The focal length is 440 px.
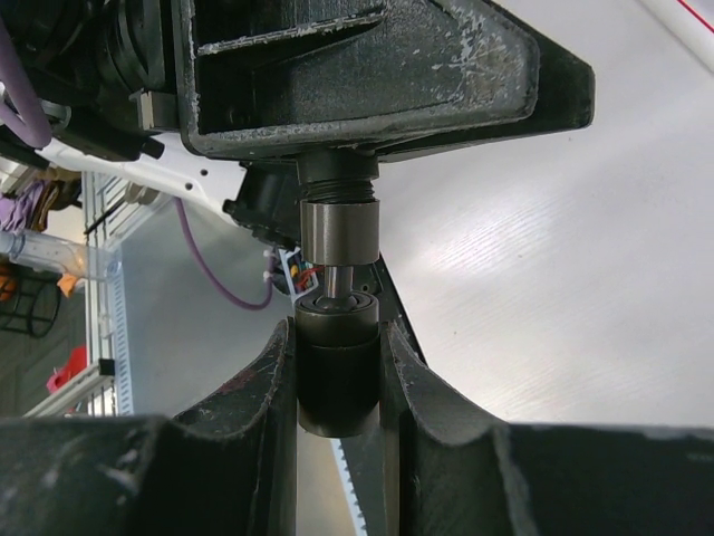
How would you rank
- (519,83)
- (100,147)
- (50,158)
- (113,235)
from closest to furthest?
(519,83), (100,147), (50,158), (113,235)

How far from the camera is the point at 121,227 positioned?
0.828m

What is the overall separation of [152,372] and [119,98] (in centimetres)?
57.7

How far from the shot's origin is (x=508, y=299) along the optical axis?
40.2 cm

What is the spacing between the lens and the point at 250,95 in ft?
0.371

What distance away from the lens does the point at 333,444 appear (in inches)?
18.20

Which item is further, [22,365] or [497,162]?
[22,365]

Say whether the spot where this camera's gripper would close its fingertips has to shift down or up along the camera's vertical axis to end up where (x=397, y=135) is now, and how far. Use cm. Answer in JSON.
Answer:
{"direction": "up", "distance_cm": 4.8}

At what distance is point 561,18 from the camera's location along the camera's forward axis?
440 mm

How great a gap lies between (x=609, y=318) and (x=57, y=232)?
1.627 metres

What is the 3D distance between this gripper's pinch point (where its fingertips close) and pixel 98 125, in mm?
168

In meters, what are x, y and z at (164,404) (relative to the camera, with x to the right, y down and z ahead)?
(-0.279, 0.193, 0.631)

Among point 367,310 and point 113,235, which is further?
point 113,235

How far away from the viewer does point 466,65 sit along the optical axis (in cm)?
7.7

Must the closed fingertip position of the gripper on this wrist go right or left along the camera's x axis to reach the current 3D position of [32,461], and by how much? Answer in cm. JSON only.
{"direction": "left", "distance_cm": 2.0}

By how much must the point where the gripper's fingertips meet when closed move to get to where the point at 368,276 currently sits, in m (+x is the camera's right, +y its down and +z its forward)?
(0.017, -0.015, 0.336)

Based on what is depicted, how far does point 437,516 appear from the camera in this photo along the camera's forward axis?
2.40 inches

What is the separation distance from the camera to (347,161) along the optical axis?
11.7 centimetres

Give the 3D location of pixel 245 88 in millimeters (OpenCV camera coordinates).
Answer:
(-29, -47, 112)

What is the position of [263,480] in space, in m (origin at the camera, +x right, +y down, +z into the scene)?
(-0.014, 0.031, 0.064)

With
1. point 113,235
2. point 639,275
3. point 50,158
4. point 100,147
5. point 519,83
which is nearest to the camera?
point 519,83

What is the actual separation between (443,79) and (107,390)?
0.808 metres

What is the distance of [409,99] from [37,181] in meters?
1.639

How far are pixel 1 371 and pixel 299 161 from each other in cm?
384.5

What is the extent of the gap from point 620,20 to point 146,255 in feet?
2.405

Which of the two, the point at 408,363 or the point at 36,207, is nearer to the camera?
the point at 408,363

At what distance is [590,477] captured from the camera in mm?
32
